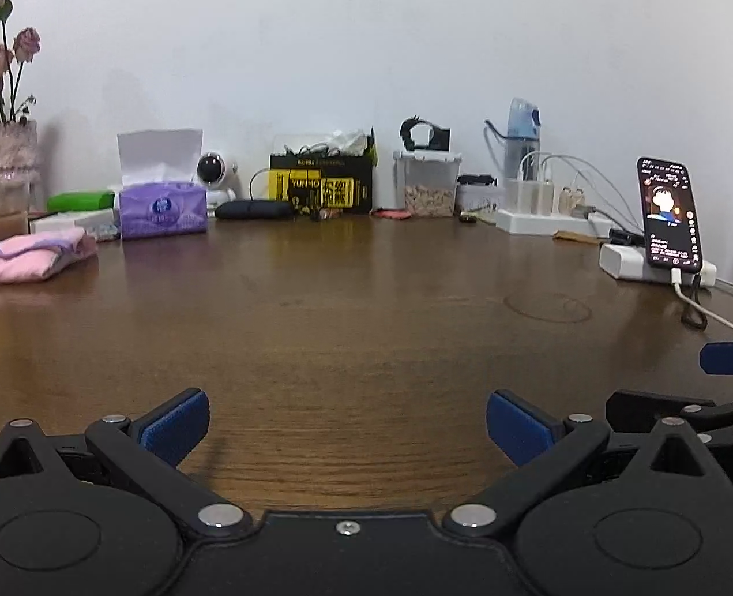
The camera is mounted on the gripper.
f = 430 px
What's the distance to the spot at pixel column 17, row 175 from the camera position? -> Its depth is about 64.3 cm.
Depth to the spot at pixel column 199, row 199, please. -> Maybe 53.6 cm.
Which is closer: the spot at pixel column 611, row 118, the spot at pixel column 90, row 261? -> Going with the spot at pixel column 90, row 261.
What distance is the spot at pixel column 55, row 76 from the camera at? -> Its depth is about 68.0 cm.
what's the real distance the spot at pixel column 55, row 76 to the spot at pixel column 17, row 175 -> About 24.9 cm, straight-line.
